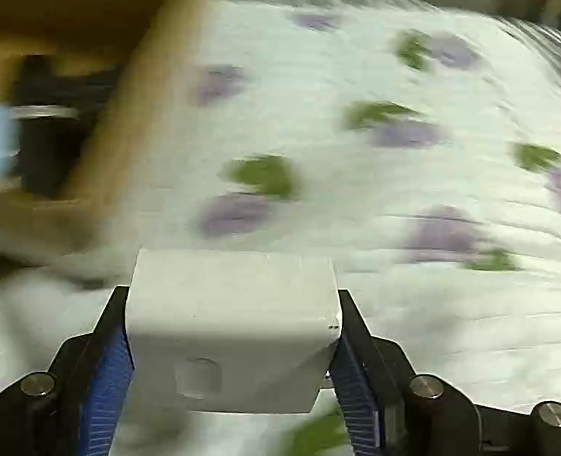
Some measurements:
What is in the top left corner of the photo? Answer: It is a brown, open box-like container with dark items inside.
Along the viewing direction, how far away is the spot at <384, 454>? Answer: 71 mm.
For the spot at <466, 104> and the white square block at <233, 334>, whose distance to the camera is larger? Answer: The spot at <466, 104>.
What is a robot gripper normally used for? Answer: Grasping and holding objects
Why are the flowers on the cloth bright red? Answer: The flowers on the cloth aren't red; they are purple.
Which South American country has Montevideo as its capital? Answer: Uruguay
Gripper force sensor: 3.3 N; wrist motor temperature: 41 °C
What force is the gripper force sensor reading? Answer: 3.3 N
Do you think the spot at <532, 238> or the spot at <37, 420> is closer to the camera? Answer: The spot at <37, 420>.
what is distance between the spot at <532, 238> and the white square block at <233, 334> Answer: 195 mm.
